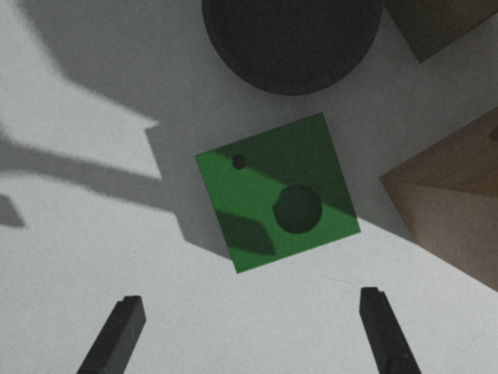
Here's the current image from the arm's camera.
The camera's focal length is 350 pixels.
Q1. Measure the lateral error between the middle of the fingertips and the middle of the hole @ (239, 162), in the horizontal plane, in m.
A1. 0.06

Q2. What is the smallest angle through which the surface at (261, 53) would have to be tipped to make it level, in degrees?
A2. 0

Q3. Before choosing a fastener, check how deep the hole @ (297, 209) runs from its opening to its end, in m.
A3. 0.01

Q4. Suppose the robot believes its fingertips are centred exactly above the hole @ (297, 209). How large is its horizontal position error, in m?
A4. 0.04

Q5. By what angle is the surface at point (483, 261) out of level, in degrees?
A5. 90

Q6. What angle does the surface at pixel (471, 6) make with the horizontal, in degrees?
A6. 0

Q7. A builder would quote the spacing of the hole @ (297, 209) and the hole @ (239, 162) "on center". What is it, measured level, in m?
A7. 0.04

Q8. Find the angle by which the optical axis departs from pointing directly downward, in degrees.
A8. 6

